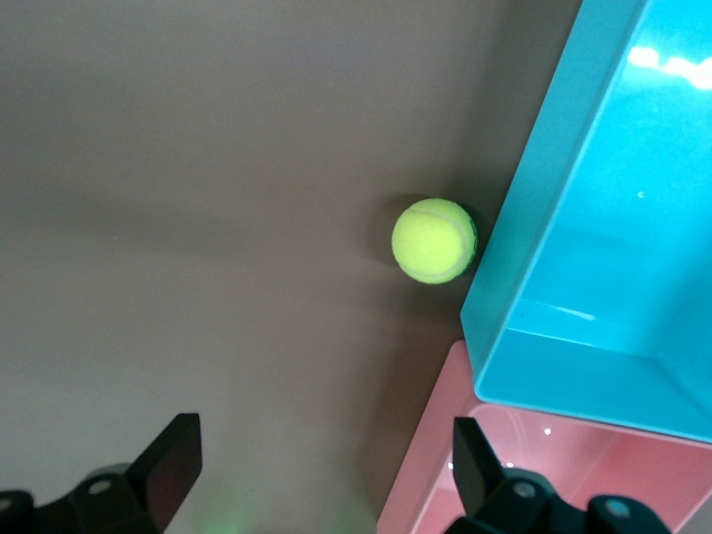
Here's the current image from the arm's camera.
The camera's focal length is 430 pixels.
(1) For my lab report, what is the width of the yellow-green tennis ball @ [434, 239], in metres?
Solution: 0.066
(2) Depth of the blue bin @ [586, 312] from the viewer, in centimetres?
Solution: 41.2
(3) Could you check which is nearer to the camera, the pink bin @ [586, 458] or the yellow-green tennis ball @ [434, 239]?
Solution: yellow-green tennis ball
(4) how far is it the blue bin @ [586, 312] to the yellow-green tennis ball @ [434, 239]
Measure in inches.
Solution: 7.8
